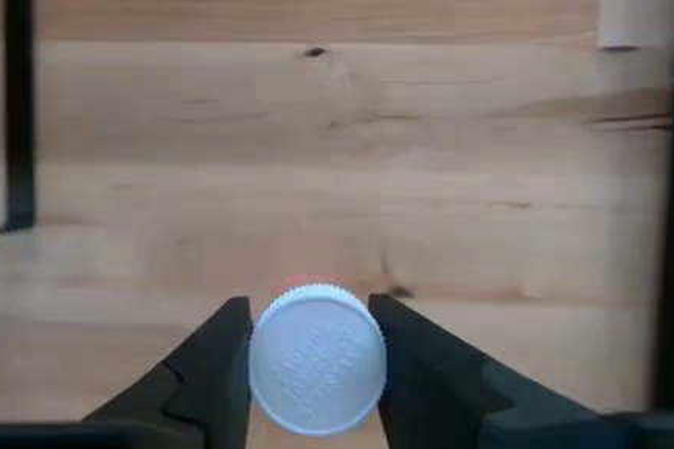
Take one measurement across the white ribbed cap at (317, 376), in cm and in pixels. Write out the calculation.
True size ≈ 2.7 cm
Opposite edges: (317, 285), (317, 435)
Size in the image = 435 − 285 = 150 px
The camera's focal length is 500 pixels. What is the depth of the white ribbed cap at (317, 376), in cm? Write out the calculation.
Distance = focal length × true size / size in the image = 500 × 2.7 / 150 = 9.0 cm
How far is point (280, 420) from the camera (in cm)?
9.1
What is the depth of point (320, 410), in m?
0.091
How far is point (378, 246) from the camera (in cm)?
18.1
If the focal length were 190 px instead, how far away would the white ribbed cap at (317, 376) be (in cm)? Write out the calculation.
Distance = focal length × true size / size in the image = 190 × 2.7 / 150 = 3.4 cm
